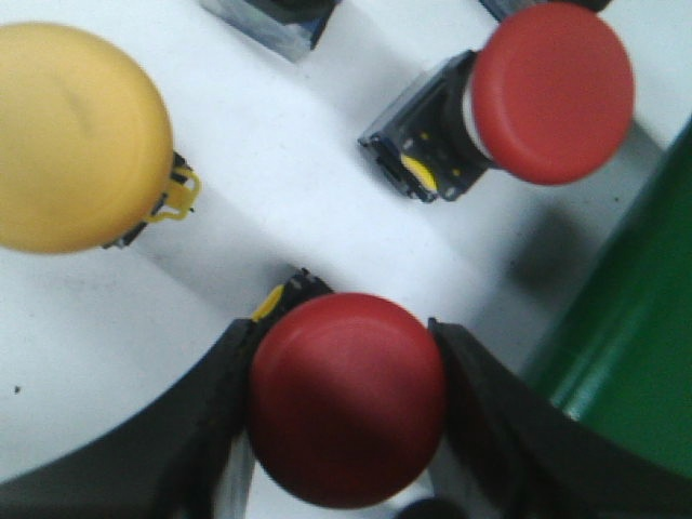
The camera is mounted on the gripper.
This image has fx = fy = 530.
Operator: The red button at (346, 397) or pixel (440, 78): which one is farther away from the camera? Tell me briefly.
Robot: Of the red button at (346, 397) and pixel (440, 78), the one sitting further away is pixel (440, 78).
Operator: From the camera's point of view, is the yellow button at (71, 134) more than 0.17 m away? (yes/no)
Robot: No
